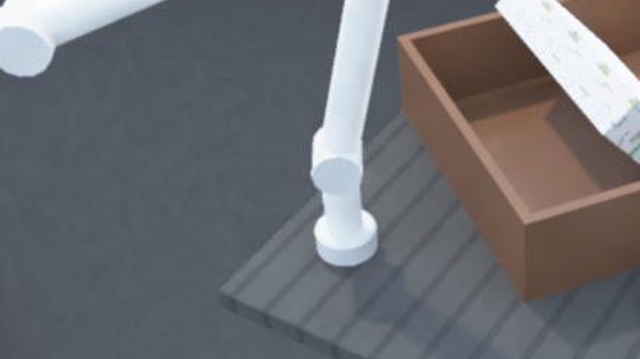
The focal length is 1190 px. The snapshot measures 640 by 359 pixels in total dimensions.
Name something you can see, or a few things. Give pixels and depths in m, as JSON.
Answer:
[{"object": "box", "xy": [599, 82], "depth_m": 1.357}]

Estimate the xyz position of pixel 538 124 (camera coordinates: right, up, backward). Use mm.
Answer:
(292, 73, -1581)

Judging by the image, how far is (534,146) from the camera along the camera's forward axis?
154.6 cm

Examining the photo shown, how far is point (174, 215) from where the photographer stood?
8.898 ft

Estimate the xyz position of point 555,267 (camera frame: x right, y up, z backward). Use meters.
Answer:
(0.264, -0.099, -1.320)

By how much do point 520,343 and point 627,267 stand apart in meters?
0.17

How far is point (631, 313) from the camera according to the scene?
130.9cm

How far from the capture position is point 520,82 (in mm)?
1657

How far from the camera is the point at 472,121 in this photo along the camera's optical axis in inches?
62.99

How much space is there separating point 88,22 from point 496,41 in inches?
25.99

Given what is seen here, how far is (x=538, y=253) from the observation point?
1297 millimetres

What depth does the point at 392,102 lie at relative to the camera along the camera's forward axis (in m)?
2.96

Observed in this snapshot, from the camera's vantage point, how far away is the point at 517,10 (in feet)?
4.96
